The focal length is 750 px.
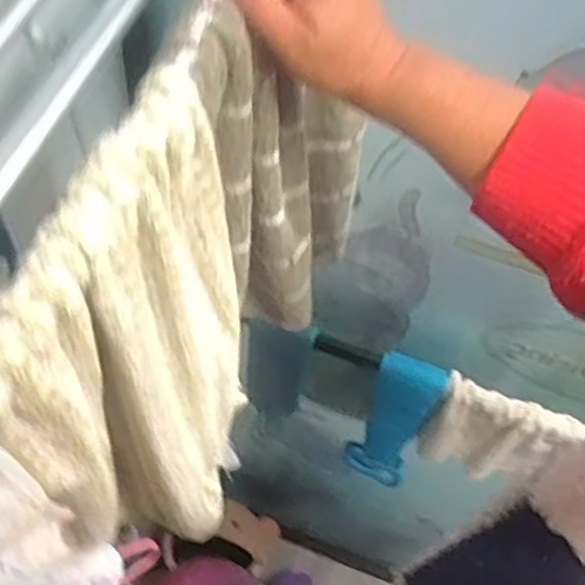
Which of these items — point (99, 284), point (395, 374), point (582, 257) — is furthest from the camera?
point (395, 374)

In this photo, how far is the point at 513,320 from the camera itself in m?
0.906

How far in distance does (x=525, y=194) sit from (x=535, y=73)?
0.260 meters

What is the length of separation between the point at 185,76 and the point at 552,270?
228 mm

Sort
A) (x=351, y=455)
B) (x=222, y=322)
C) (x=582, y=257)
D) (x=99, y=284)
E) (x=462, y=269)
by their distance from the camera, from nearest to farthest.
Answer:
(x=99, y=284) → (x=582, y=257) → (x=222, y=322) → (x=462, y=269) → (x=351, y=455)

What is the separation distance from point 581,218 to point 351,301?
558 millimetres

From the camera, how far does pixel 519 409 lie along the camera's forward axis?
0.953 m

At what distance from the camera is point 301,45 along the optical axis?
0.423 metres

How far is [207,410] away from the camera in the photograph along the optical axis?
1.791ft

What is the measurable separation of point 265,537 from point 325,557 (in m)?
0.231

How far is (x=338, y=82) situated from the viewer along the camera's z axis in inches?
17.24

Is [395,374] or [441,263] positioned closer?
[441,263]

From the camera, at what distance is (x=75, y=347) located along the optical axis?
0.343 m

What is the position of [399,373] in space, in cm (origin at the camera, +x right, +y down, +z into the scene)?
(14.0, 11.0, 99.7)

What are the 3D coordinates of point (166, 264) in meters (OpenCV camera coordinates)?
(-0.066, -0.013, 0.397)

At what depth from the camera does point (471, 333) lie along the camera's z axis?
95.8cm

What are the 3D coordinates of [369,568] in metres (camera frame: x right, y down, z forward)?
(0.202, 0.709, 1.863)

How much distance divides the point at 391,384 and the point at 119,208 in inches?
28.50

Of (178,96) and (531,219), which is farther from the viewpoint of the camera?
(531,219)

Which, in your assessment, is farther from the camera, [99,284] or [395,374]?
[395,374]

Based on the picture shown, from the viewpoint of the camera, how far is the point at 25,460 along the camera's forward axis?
13.25 inches

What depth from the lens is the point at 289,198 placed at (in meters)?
0.579

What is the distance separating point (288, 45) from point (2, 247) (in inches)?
12.38
